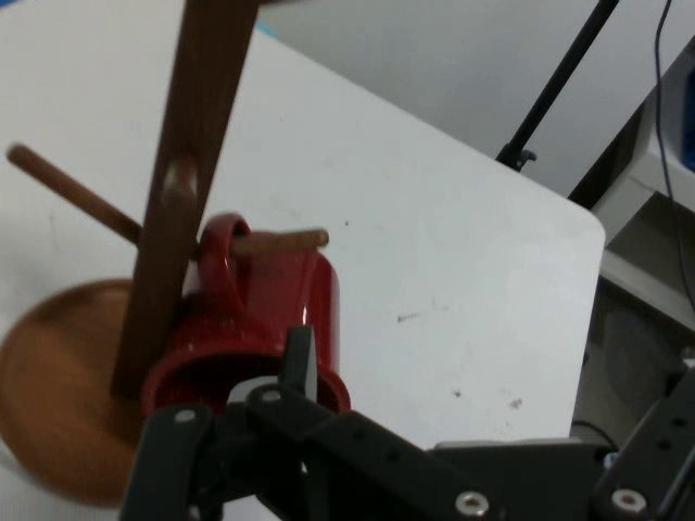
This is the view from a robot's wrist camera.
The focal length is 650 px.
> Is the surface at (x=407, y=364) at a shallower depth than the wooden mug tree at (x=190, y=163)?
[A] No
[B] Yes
A
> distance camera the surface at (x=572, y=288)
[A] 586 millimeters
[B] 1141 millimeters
A
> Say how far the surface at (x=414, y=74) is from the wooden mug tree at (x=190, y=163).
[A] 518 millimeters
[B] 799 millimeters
B
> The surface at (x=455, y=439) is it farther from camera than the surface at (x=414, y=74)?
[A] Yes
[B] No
B
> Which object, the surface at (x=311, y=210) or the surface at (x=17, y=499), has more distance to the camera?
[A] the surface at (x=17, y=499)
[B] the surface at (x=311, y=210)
B
